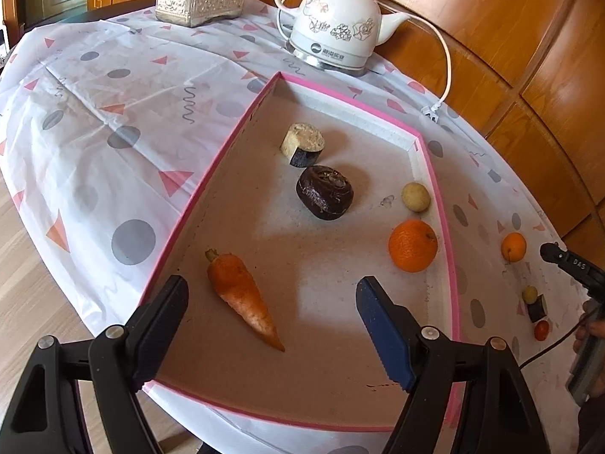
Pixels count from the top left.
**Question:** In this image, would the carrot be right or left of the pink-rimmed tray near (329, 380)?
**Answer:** left

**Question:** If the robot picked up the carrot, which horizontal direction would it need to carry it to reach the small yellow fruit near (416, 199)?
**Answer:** right

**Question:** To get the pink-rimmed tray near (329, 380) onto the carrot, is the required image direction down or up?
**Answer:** up

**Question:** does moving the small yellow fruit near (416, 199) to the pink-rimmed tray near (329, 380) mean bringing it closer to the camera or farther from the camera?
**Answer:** closer

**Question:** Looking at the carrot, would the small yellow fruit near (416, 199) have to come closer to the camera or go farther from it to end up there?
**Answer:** closer

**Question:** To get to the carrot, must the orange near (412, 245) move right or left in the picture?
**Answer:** left

